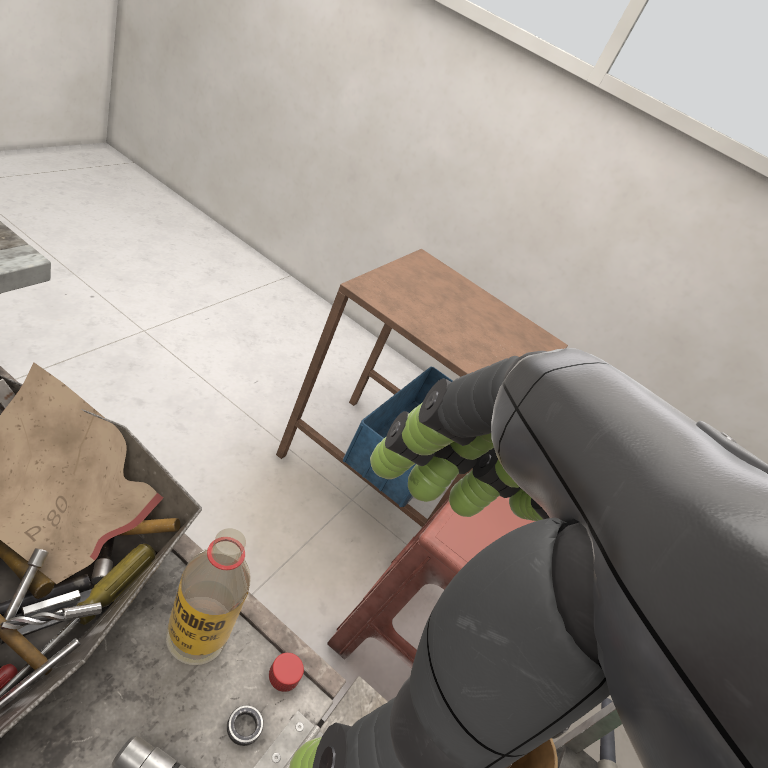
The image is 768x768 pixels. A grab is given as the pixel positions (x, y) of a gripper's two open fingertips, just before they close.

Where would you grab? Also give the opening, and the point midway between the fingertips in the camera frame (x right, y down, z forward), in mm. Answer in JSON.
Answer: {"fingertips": [[262, 659], [307, 689]], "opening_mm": 51, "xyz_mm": [-93, 272, 562]}

